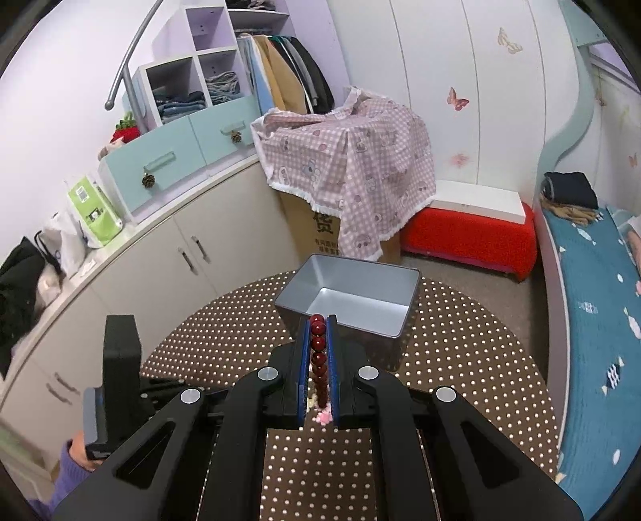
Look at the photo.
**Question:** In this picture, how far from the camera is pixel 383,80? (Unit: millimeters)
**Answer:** 1081 millimeters.

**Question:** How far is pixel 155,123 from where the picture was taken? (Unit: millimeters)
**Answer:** 673 millimeters.

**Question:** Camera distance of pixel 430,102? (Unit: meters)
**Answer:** 1.04 meters.

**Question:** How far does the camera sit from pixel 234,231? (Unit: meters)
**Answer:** 0.98 meters.

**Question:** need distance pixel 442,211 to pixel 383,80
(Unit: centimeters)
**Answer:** 83 centimeters.

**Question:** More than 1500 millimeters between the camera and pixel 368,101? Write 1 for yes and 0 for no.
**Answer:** 0

